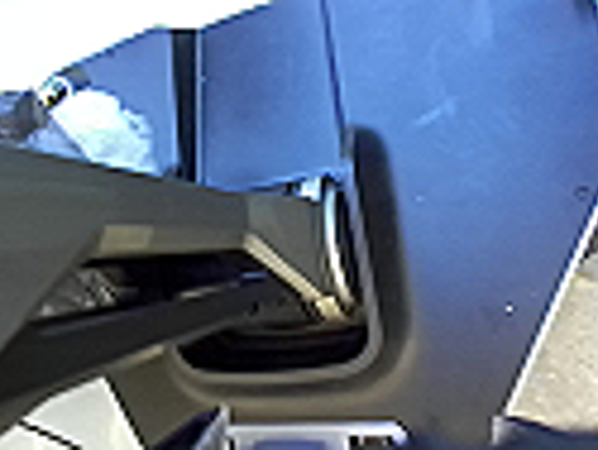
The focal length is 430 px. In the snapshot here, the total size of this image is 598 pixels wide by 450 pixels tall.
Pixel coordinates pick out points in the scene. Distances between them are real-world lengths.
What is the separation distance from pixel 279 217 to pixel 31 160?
0.557ft

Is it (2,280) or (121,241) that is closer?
(2,280)

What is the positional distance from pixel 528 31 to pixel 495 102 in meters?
0.07

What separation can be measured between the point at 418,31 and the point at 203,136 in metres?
0.26

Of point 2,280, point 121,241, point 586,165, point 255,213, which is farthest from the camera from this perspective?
point 586,165

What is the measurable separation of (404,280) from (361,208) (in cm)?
7.4

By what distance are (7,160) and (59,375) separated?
68 mm

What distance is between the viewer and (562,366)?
0.61m

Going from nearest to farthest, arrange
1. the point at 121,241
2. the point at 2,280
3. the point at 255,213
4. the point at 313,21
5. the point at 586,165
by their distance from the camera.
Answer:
the point at 2,280
the point at 121,241
the point at 255,213
the point at 586,165
the point at 313,21

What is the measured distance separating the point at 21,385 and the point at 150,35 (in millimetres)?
489

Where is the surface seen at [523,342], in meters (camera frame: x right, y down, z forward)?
(0.178, 0.093, 0.341)

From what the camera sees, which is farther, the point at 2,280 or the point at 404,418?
the point at 404,418

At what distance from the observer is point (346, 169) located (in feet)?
1.27

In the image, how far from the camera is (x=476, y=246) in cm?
36.2

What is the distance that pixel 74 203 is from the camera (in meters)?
0.14

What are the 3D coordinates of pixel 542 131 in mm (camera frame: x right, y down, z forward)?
(203, -78, 358)

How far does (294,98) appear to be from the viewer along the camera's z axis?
18.65 inches

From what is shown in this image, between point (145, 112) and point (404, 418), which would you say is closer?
point (404, 418)

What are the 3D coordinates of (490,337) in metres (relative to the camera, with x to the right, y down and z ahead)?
(0.155, 0.091, 0.349)

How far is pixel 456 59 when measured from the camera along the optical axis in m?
0.39

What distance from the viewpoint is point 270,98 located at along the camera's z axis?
0.49 m

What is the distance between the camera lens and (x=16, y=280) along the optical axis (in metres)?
0.12

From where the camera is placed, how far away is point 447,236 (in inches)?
14.56
